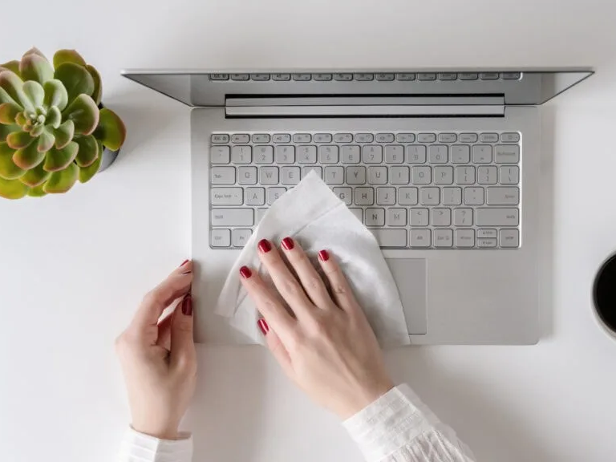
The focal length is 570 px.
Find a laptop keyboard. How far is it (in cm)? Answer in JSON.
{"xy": [377, 184], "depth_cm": 46.9}
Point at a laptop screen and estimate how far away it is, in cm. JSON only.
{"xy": [359, 85], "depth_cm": 43.6}
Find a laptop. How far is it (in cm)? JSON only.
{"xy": [386, 176], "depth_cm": 46.9}
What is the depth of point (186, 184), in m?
0.486
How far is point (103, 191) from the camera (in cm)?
48.6
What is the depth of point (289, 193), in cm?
45.9
